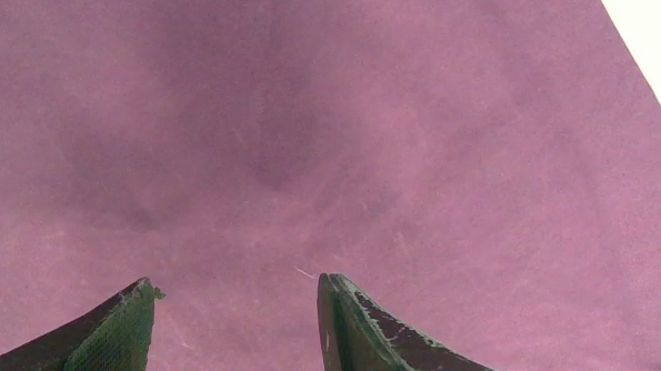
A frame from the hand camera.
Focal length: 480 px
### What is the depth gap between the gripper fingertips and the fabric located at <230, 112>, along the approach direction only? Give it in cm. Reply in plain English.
The approach depth from the fingertips to the fabric located at <230, 112> is about 5.7 centimetres.

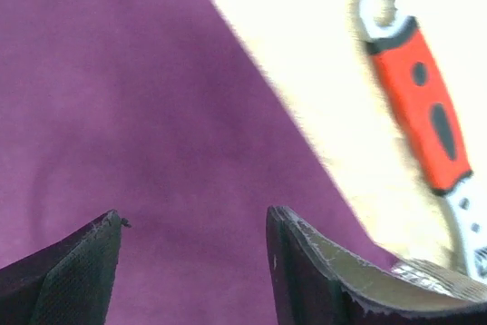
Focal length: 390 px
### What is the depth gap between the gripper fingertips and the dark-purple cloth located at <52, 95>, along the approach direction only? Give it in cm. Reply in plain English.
The approach depth from the fingertips to the dark-purple cloth located at <52, 95> is about 5.2 centimetres.

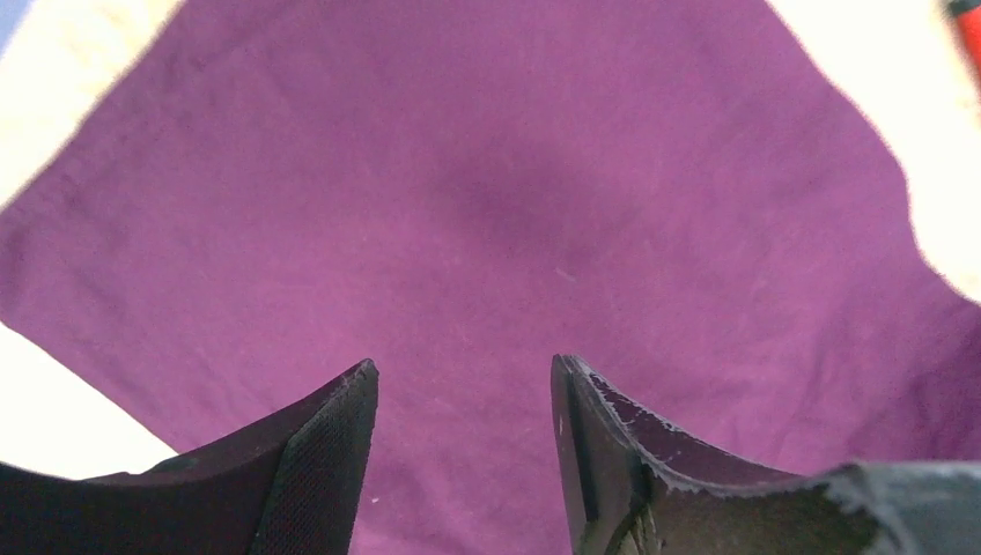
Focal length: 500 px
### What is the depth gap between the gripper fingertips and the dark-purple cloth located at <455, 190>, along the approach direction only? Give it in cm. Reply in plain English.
The approach depth from the fingertips to the dark-purple cloth located at <455, 190> is about 9.1 centimetres.

